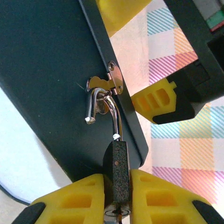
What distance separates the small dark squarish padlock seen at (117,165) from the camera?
The camera is 3.1 in from the small dark squarish padlock seen at (117,165).
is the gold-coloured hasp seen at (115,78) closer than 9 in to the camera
Yes
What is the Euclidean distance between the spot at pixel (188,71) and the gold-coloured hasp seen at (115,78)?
Best guess: 1.9 in.
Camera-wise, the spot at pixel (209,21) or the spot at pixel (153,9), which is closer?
The spot at pixel (209,21) is nearer.
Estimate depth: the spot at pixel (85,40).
It's roughly 4.1 in from the lens.
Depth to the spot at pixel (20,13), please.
I'd say 3.0 in.
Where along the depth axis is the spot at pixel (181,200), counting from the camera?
Roughly 2.5 in.
